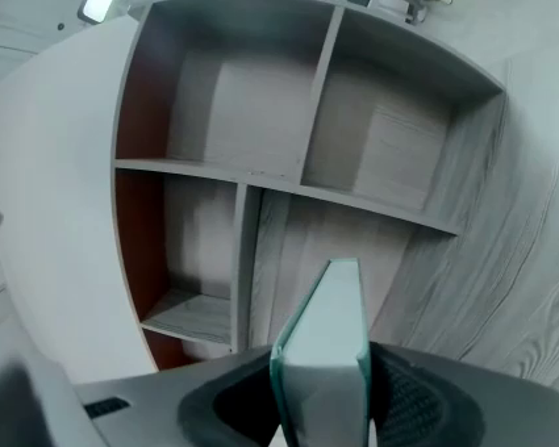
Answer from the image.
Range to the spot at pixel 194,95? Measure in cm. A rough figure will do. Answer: 35 centimeters.
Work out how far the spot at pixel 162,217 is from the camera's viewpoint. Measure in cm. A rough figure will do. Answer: 43 centimeters.
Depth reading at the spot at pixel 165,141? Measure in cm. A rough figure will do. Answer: 38 centimeters.
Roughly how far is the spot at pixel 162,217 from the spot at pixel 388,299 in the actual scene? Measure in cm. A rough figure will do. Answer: 55 centimeters.
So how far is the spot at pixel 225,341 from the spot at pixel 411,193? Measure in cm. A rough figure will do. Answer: 48 centimeters.
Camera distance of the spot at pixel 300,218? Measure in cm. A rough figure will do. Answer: 40 centimeters.
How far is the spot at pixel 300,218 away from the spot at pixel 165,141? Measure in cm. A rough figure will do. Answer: 31 centimeters.
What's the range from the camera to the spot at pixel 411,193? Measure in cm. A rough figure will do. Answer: 35 centimeters.
